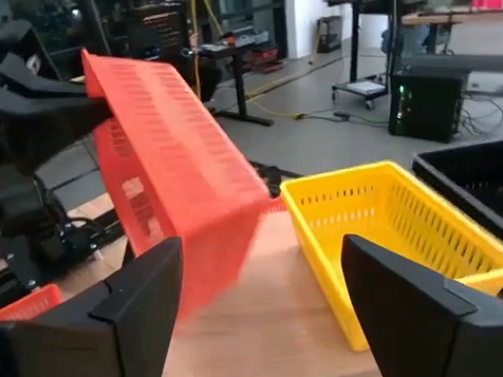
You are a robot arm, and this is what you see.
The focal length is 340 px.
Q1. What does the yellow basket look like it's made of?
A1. Plastic

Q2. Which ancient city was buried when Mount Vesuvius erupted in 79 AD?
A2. Pompeii was buried by the eruption, along with nearby towns such as Herculaneum.

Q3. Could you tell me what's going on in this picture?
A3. A red basket is tilted up above a table beside a yellow basket and a black one, in a workshop-like room with cables and equipment in the background.

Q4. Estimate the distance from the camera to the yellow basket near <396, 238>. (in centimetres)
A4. 31.7 cm.

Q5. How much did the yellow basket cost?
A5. Can't tell from the photo

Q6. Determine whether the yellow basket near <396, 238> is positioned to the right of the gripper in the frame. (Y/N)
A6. Y.

